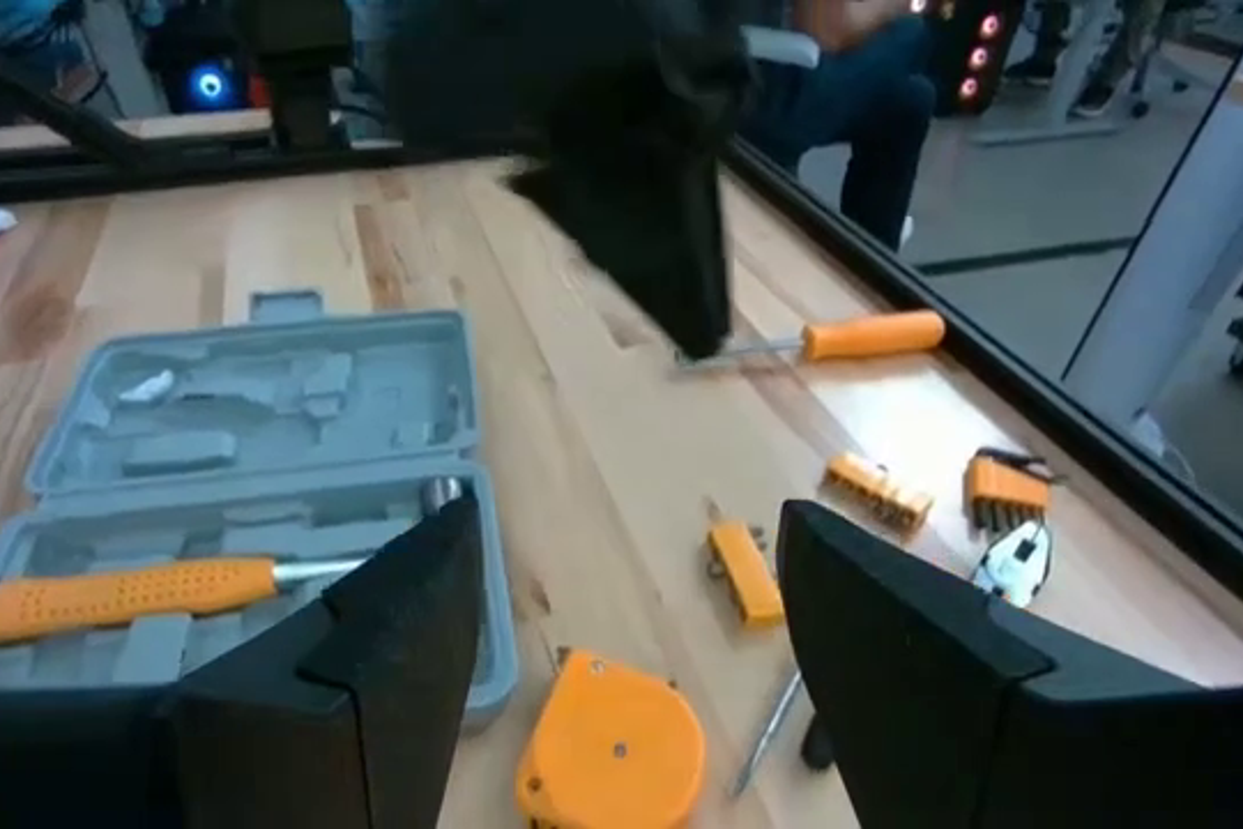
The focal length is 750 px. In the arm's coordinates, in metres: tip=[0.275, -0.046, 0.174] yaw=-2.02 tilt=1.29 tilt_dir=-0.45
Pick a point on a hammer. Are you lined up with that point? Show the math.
Hammer: at (173, 592)
Where the gripper would land if lowered vertically: below the picture
Gap right in the picture: about -0.168 m
Gap up in the picture: about 0.111 m
Picture right, in the arm's axes = (cos(yaw), sin(yaw)) = (cos(-2.02), sin(-2.02)) = (-0.434, -0.901)
Picture up, in the arm's axes = (-sin(yaw), cos(yaw)) = (0.901, -0.434)
Move = gap right * picture right + gap up * picture up = -0.168 * (-0.434, -0.901) + 0.111 * (0.901, -0.434) = (0.173, 0.103) m
New position = tip + move = (0.275, -0.046) + (0.173, 0.103) = (0.448, 0.057) m
Distance to move = sqrt(0.173^2 + 0.103^2) = 0.201 m
Lined up (within 0.02 m)? 0.201 >= 0.02, so no
